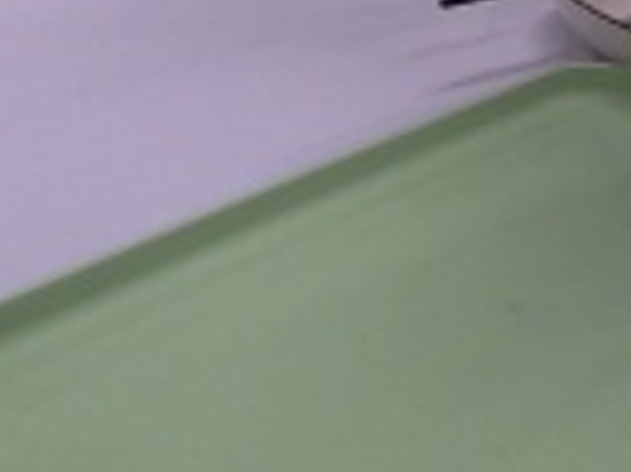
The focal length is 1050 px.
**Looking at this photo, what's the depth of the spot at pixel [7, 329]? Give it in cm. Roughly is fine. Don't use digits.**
Twenty-nine centimetres.

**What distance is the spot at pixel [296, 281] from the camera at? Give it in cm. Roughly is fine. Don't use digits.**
Thirty-three centimetres.

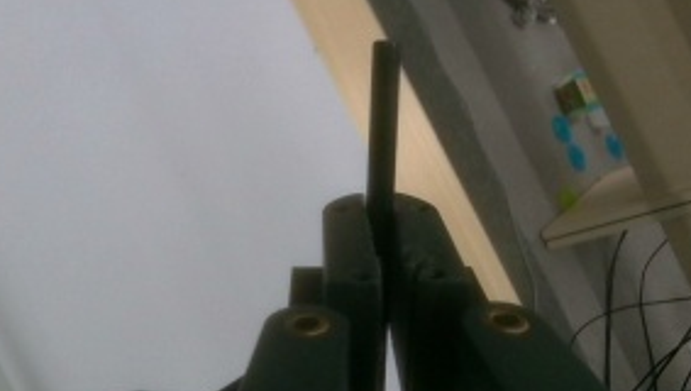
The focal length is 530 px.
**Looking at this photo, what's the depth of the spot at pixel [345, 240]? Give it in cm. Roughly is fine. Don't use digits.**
Nine centimetres.

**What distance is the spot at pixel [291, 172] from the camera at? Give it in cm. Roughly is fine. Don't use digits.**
Thirty centimetres.

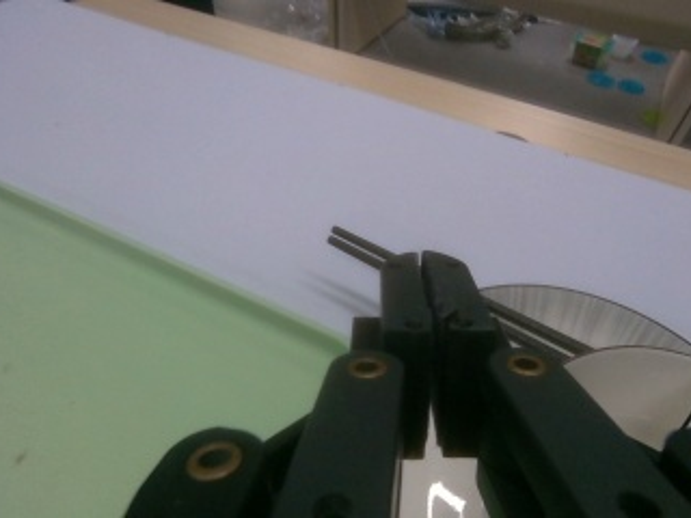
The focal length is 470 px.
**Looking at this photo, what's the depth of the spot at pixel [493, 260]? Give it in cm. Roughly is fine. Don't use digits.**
Twenty-eight centimetres.

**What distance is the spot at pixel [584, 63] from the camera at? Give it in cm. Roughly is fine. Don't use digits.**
One hundred eighty centimetres.

